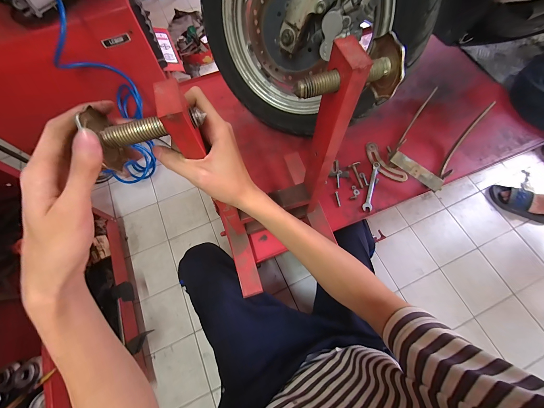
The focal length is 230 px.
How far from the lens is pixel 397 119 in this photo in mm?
664

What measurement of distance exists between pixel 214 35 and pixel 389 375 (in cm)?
69.1

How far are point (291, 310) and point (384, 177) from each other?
406 millimetres

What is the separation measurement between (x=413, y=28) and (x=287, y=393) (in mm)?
664

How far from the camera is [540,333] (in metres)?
0.89

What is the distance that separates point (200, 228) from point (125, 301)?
38.8 cm

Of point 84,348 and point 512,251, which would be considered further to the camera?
point 512,251

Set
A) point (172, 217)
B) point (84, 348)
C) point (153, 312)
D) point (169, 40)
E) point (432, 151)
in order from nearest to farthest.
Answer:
point (84, 348), point (432, 151), point (153, 312), point (172, 217), point (169, 40)

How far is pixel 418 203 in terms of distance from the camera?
1103 millimetres

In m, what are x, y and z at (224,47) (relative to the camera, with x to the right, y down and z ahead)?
(-0.107, -0.353, 0.518)

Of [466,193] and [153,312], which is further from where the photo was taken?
[466,193]

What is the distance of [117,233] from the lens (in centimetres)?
98.4

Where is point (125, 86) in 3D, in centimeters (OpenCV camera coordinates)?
(-64.2, -51.7, 101.0)

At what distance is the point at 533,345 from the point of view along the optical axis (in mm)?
869

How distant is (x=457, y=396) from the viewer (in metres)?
0.22

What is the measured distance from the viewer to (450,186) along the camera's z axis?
1137 millimetres

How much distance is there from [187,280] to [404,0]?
2.248ft

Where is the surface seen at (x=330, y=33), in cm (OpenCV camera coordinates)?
(9.4, -27.1, 36.6)

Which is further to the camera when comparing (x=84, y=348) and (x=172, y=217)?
(x=172, y=217)

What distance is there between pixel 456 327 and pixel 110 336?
3.779 feet

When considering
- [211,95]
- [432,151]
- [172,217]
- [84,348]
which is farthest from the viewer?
[172,217]

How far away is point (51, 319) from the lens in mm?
191

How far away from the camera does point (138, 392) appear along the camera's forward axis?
269mm
